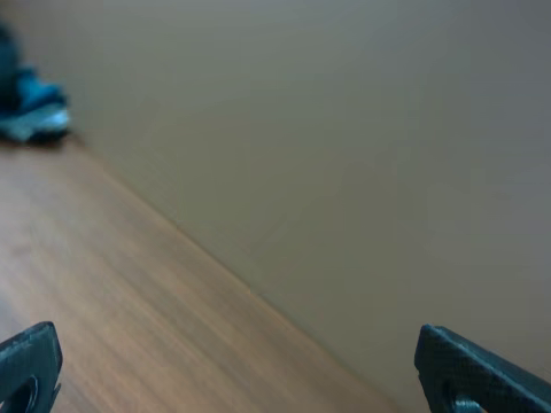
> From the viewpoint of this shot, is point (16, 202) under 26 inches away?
yes
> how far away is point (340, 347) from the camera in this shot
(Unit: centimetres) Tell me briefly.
Relative to the camera, point (340, 347) sits at a depth of 64.4 centimetres.
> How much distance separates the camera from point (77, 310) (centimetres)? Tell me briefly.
The camera sees point (77, 310) at a depth of 39.3 centimetres.
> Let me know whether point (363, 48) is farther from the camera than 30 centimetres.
yes
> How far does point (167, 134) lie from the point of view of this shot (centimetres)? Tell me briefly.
Along the camera's viewing axis, point (167, 134) is 70.2 centimetres out.
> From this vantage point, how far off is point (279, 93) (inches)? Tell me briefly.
The depth of point (279, 93) is 24.4 inches.
